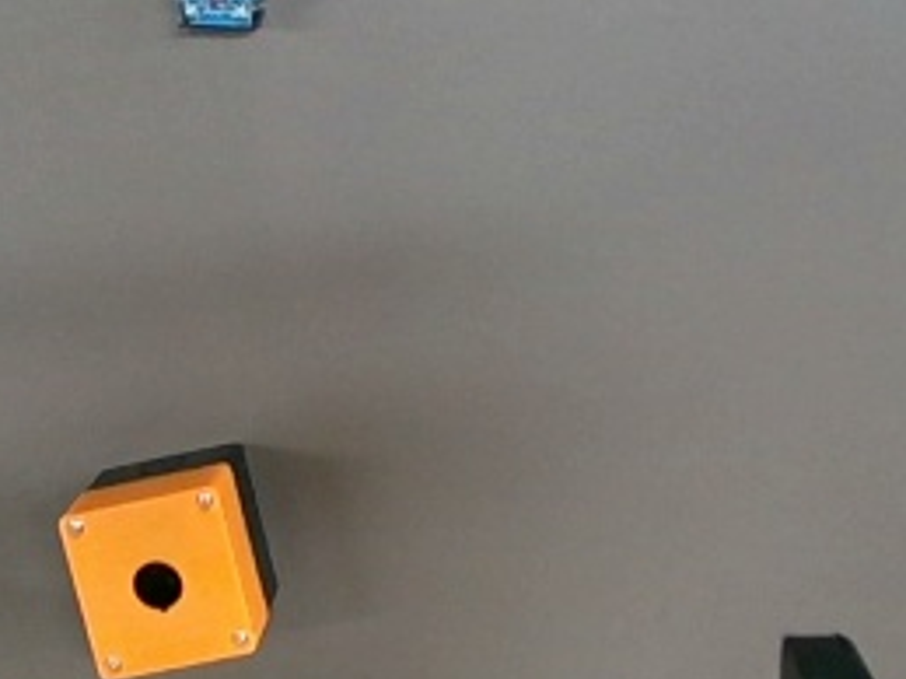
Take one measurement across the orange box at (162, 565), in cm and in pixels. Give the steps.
True size ≈ 8.4 cm
Edge pixels: (75, 585), (263, 544)
Apparent size = √((263 - 75)² + (585 - 544)²) = 192 px
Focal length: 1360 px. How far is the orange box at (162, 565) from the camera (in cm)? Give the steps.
Depth = focal length · true size / apparent size = 1360 · 8.4 / 192 = 59.5 cm
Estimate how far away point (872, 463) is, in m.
0.645
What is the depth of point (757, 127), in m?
0.627
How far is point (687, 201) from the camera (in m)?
0.632
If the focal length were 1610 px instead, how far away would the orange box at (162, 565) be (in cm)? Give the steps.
Depth = focal length · true size / apparent size = 1610 · 8.4 / 192 = 70.4 cm
